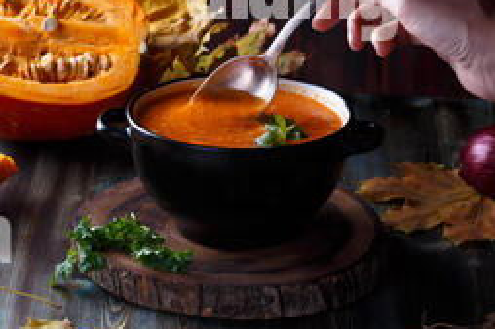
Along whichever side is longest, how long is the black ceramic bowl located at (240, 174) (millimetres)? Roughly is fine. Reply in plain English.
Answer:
I'd guess 175 millimeters.
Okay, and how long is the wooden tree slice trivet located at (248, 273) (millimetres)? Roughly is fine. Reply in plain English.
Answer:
My estimate is 182 millimeters.
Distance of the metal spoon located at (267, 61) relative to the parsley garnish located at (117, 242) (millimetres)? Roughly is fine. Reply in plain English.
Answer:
About 179 millimeters apart.
